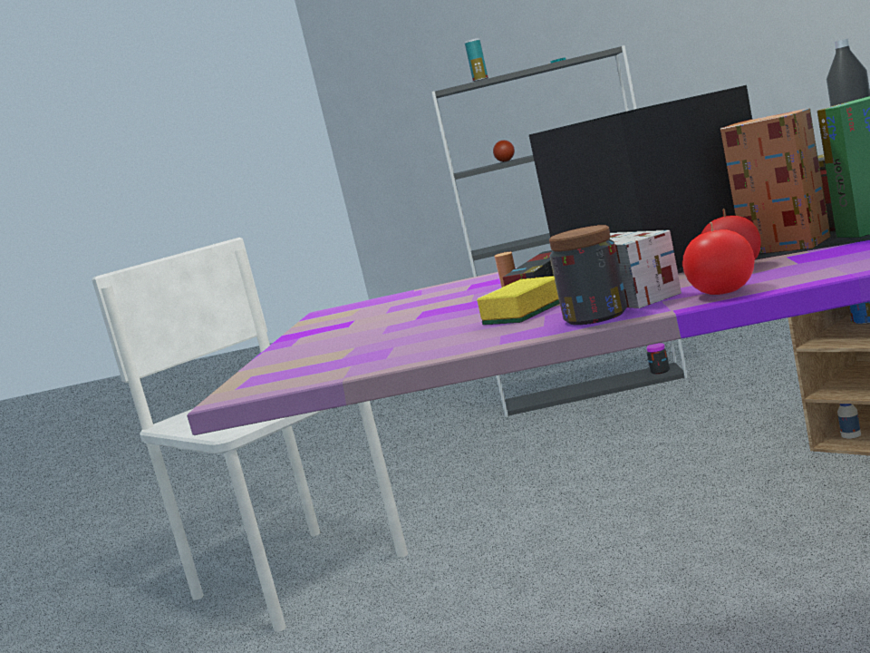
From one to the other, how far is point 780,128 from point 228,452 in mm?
1352

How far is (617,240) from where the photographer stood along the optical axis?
3.853 ft

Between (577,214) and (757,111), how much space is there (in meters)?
3.17

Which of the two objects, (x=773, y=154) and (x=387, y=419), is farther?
(x=387, y=419)

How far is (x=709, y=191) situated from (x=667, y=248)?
224mm

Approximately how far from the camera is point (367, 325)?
1.48 m

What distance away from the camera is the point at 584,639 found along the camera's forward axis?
6.084ft

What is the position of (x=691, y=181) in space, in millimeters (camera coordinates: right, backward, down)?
(351, -1327, -197)

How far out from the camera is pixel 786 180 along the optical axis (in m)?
1.25

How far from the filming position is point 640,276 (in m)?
1.14

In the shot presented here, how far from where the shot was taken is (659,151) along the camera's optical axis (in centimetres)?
130.7

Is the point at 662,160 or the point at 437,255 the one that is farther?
the point at 437,255

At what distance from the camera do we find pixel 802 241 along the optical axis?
49.53 inches

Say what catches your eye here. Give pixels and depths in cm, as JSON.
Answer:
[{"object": "jar", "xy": [587, 275], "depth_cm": 110.6}, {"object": "sponge", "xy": [518, 301], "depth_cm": 122.3}]

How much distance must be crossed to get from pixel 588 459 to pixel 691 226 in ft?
5.13

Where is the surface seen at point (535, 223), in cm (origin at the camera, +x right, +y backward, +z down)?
(55.9, -543.3, -57.4)

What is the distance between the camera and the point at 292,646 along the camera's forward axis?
6.904ft

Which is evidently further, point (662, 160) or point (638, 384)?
point (638, 384)
